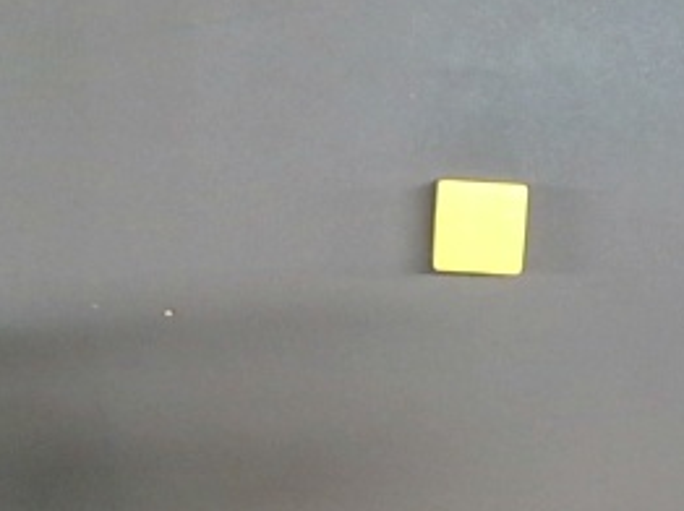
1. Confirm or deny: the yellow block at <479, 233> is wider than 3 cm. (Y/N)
Y
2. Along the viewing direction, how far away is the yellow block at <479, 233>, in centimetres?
55.6 cm
